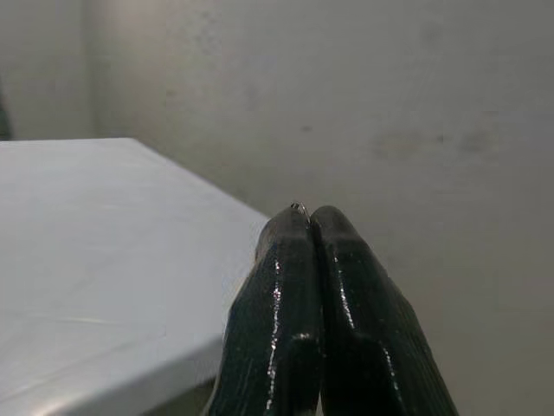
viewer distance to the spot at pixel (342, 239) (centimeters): 7.5
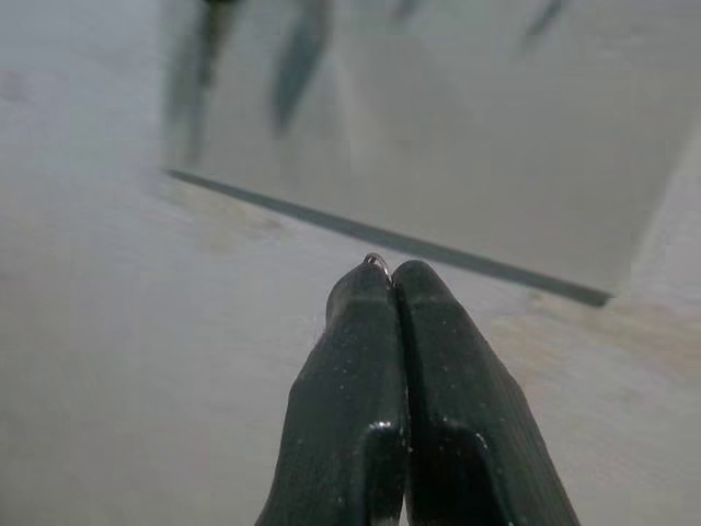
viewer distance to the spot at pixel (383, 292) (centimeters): 8.1
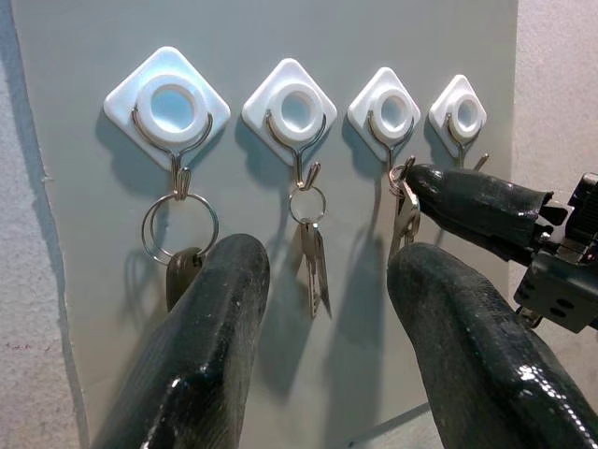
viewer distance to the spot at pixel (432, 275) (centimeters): 8.0
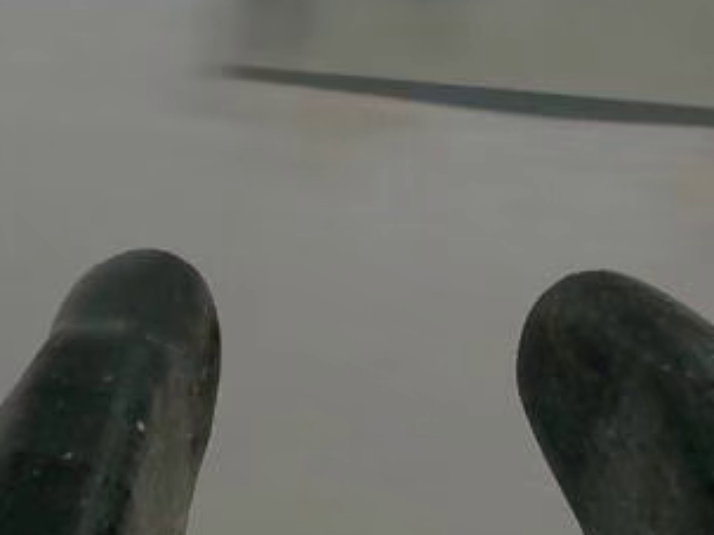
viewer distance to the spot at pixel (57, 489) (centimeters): 6.0
